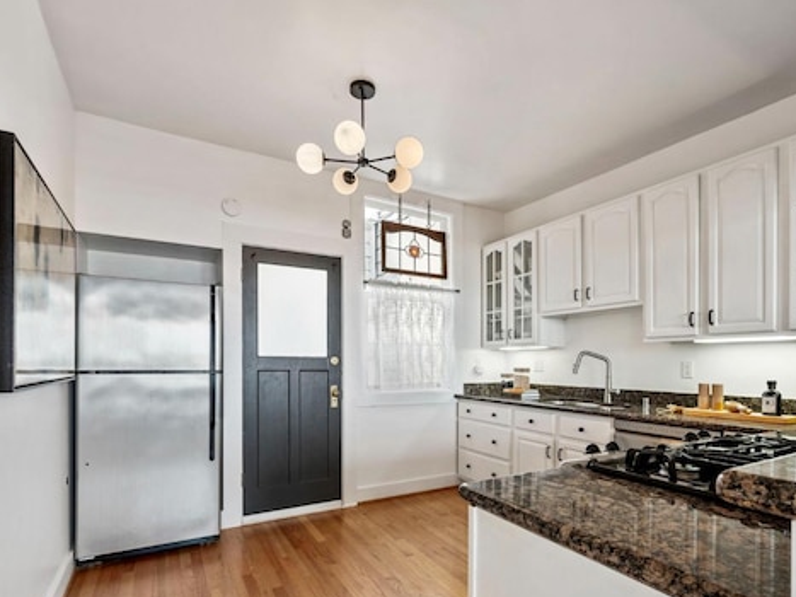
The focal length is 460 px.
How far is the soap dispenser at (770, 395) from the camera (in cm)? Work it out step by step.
Edge pixels: (771, 379), (771, 415)
Actual size ≈ 20.1 cm
Size in pixels = 415 - 379 = 36 px
Depth = focal length · actual size / size in pixels = 460 · 20.1 / 36 = 256.8 cm
